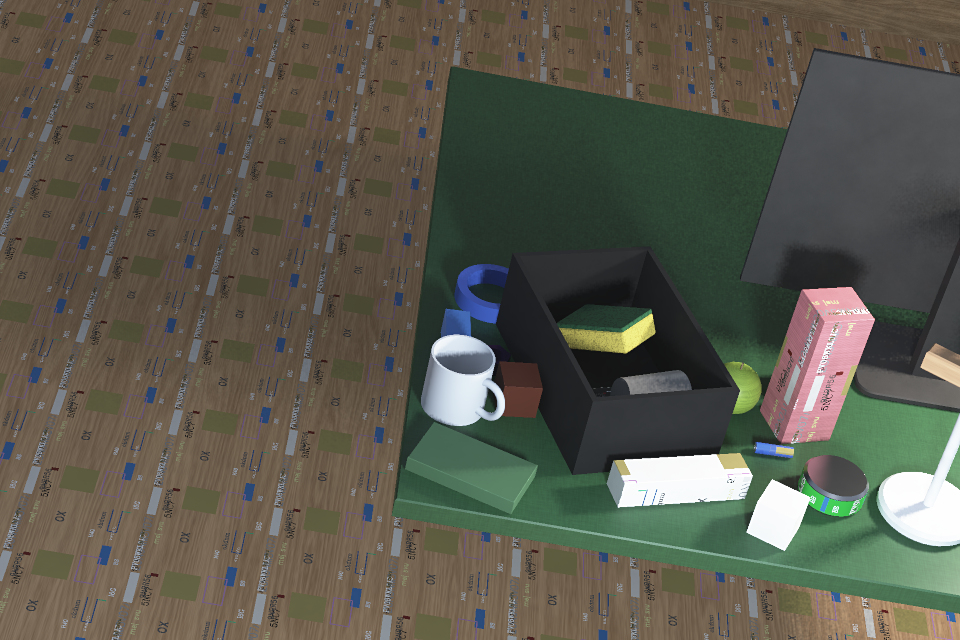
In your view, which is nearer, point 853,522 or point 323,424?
point 853,522

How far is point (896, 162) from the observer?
8.670 feet

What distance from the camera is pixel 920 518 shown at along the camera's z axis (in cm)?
256.6

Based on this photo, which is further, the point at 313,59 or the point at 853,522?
the point at 313,59

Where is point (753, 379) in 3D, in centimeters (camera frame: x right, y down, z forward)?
(35.6, 7.7, 266.1)

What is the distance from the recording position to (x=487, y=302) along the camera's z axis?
2.748m

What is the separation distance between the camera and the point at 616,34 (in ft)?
16.544

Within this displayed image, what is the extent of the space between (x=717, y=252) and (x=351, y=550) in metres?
0.875

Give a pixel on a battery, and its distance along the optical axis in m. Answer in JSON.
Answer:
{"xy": [773, 450], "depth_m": 2.630}

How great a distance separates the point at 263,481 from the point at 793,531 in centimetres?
129.2

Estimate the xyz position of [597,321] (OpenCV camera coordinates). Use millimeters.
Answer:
(152, 2, 2650)

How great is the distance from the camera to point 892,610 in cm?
357.5

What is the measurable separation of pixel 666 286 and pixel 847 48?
2.683 m

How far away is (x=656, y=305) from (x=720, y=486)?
0.305 metres

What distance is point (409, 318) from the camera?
3983mm

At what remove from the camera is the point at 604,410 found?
248.2cm

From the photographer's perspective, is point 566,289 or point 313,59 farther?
point 313,59

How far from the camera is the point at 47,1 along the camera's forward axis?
467.3 centimetres
